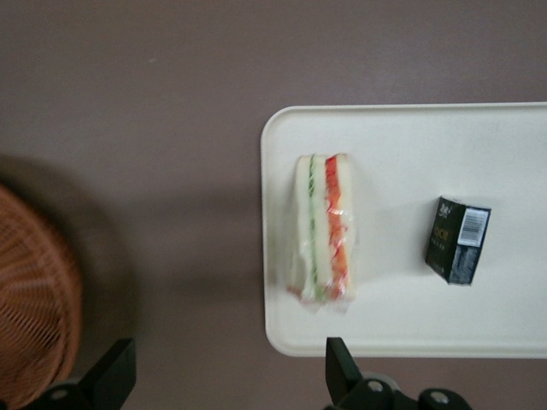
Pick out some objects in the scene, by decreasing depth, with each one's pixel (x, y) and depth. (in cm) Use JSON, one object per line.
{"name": "brown wicker basket", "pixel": [40, 278], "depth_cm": 36.0}
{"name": "white tray", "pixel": [405, 157], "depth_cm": 33.3}
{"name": "small black box", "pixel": [459, 229], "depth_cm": 29.3}
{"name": "wrapped sandwich", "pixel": [320, 269], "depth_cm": 28.2}

